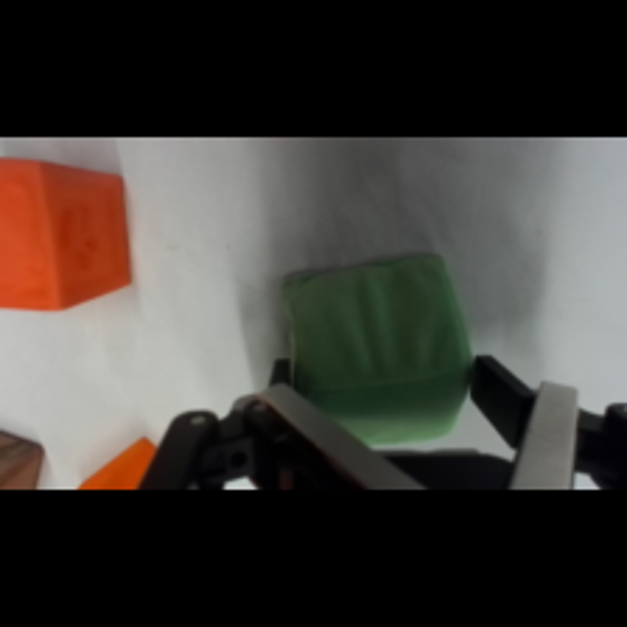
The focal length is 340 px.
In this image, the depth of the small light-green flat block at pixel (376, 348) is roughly 136 millimetres.
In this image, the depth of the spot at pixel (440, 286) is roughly 141 millimetres.
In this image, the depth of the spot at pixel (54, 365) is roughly 190 millimetres.
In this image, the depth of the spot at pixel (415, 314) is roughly 138 millimetres.
